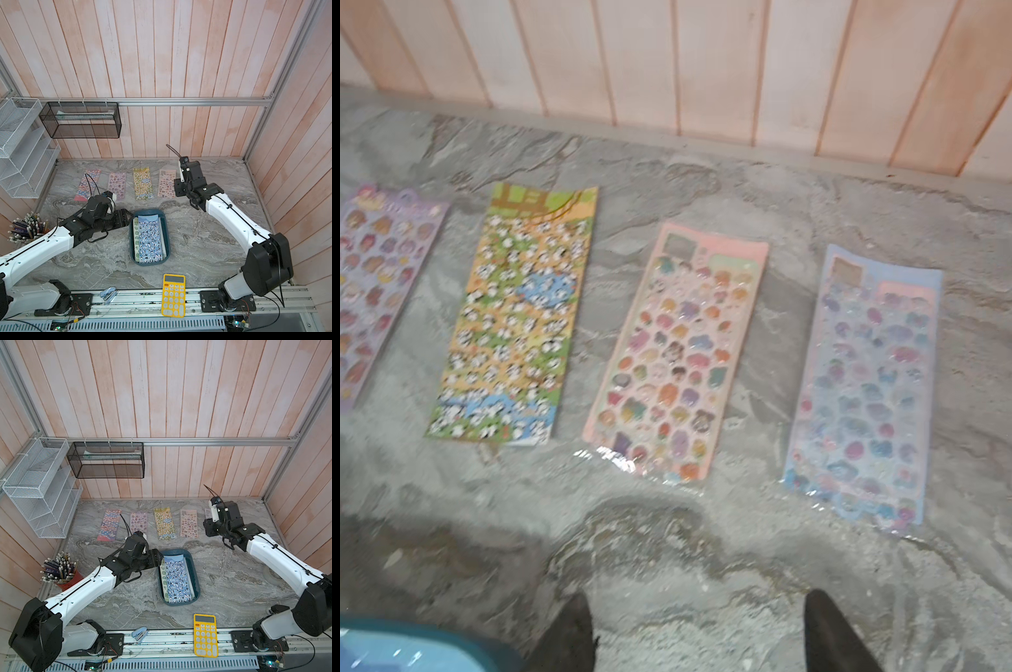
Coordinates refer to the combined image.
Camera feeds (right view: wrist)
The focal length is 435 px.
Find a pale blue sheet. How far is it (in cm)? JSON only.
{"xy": [862, 382], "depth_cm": 32.3}
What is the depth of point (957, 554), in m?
0.282
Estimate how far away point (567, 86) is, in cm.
43.6
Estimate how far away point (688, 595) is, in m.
0.279
